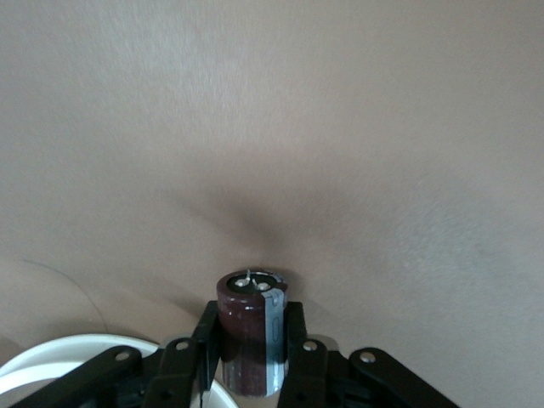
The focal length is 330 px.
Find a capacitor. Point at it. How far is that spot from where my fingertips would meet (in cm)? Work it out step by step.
Where the fingertips would meet: at (254, 332), depth: about 16.4 cm
Capacitor: at (252, 297), depth: about 12.9 cm
Forward = object depth - fingertip depth = 12.9 - 16.4 = -3.5 cm
Right of the fingertips: about 0.1 cm
Down from the fingertips: about -2.7 cm
Straight-line distance = sqrt(forward^2 + right^2 + down^2) = sqrt((-3.5)^2 + 0.1^2 + (-2.7)^2) = 4.4 cm
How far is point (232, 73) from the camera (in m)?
0.144
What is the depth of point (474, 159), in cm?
15.0
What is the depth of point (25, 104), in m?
0.148
